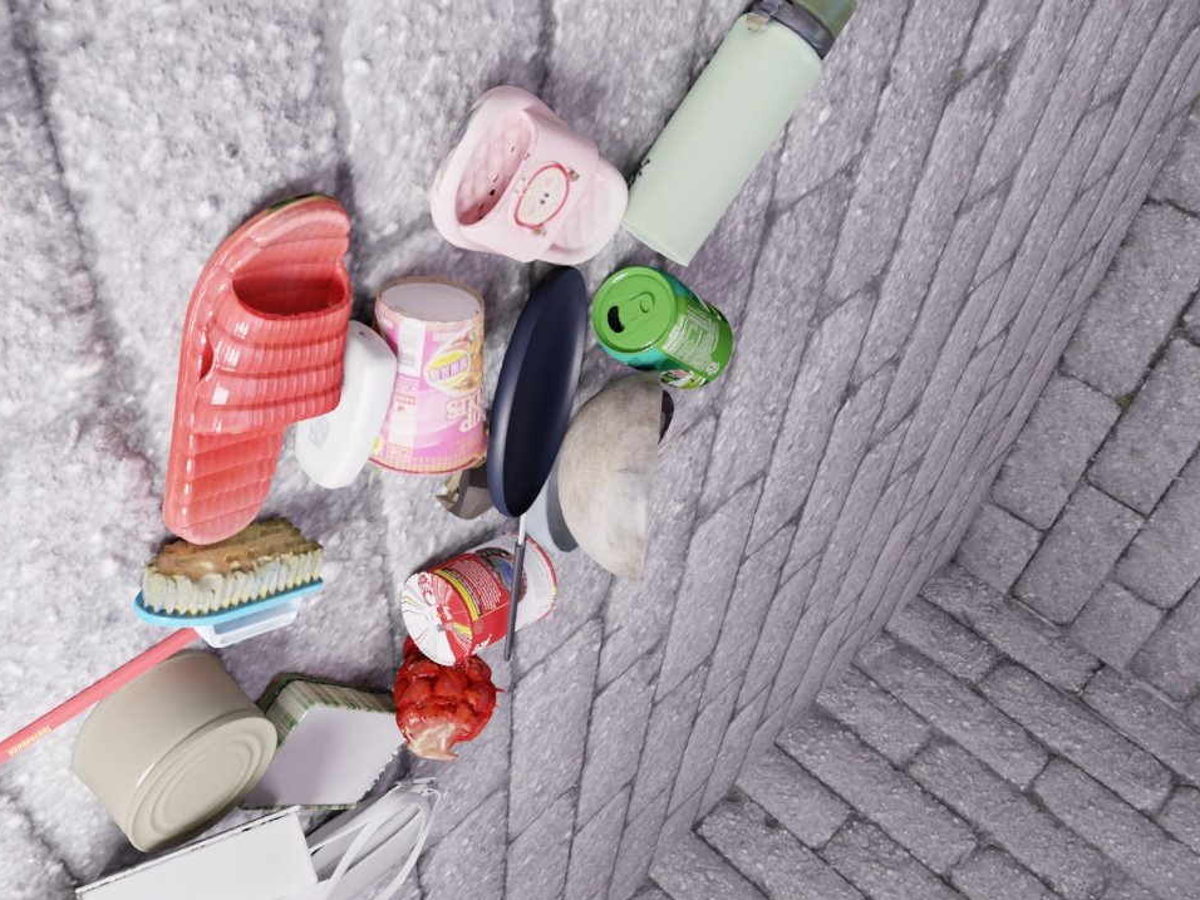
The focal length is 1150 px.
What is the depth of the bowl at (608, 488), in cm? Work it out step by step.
Opposite edges: (647, 372), (611, 574)
Physical size ≈ 17.1 cm
Apparent size = √((647 - 611)² + (574 - 372)²) = 205 px
Depth = focal length · physical size / apparent size = 1150 · 17.1 / 205 = 95.9 cm
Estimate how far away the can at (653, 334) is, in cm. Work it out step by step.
Opposite edges: (596, 293), (730, 360)
Physical size ≈ 13.0 cm
Apparent size = √((730 - 596)² + (360 - 293)²) = 150 px
Depth = focal length · physical size / apparent size = 1150 · 13.0 / 150 = 99.7 cm
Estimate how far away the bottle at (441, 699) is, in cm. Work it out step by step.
Opposite edges: (473, 655), (443, 761)
Physical size ≈ 10.1 cm
Apparent size = √((473 - 443)² + (761 - 655)²) = 110 px
Depth = focal length · physical size / apparent size = 1150 · 10.1 / 110 = 105.6 cm
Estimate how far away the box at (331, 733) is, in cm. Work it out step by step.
Opposite edges: (240, 806), (389, 693)
Physical size ≈ 16.7 cm
Apparent size = √((389 - 240)² + (806 - 693)²) = 187 px
Depth = focal length · physical size / apparent size = 1150 · 16.7 / 187 = 102.7 cm
